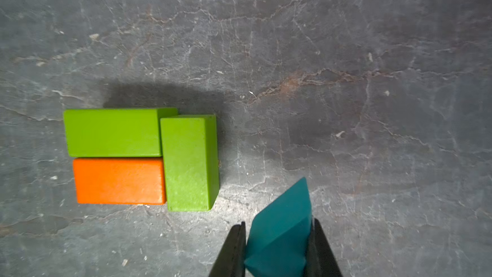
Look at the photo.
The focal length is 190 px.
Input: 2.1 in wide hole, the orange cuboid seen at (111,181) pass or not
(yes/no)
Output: Yes.
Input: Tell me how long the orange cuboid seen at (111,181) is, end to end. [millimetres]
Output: Around 62 mm.
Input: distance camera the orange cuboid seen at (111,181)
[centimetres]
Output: Around 13.3 cm.
